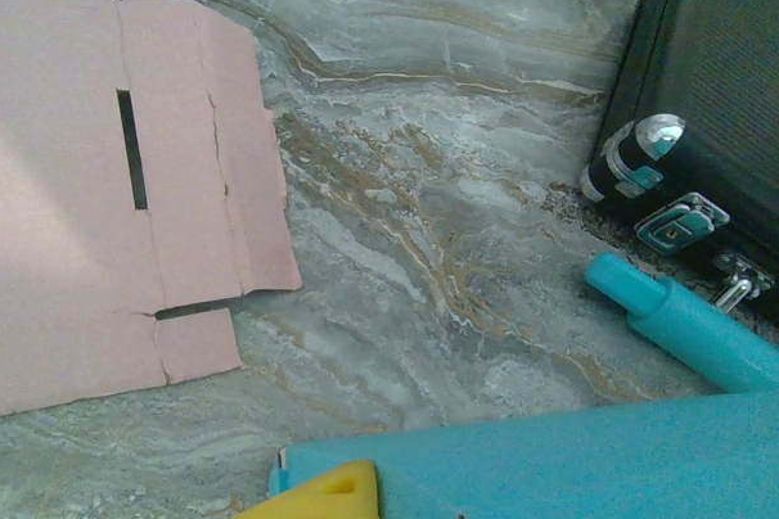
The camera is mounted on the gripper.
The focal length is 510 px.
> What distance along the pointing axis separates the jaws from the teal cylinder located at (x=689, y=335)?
Approx. 15.5 centimeters.
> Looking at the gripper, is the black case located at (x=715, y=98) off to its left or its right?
For the black case located at (x=715, y=98), it's right.
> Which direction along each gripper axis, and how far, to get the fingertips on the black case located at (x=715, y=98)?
Measured from the fingertips in the gripper's frame, the black case located at (x=715, y=98) lies 17.3 centimeters to the right, 5.7 centimeters up and 21.3 centimeters forward.
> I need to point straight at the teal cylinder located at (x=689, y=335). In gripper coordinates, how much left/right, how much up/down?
To center the teal cylinder located at (x=689, y=335) on the tool axis, the gripper moves 15.7 centimeters to the right and 5.3 centimeters down.
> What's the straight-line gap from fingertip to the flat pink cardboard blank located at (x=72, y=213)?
16.0 centimeters from the fingertips.
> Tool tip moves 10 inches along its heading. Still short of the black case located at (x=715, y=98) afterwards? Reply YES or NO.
NO
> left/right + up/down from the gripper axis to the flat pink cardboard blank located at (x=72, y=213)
Shift 11.4 centimeters to the left and 2.2 centimeters up.
